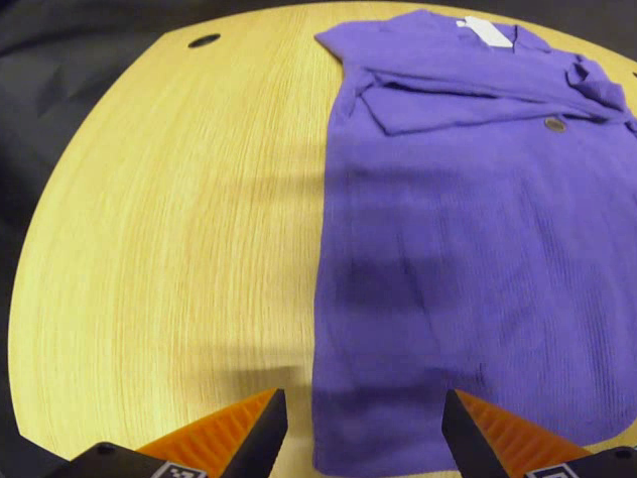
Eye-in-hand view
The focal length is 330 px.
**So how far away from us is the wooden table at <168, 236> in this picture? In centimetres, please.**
roughly 24.0 cm

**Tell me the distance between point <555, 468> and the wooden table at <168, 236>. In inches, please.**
roughly 10.9 in

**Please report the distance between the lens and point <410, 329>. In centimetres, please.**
roughly 18.1 cm

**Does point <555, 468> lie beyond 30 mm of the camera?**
yes

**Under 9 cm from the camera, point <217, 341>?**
no

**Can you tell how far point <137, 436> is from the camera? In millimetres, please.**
roughly 167 mm

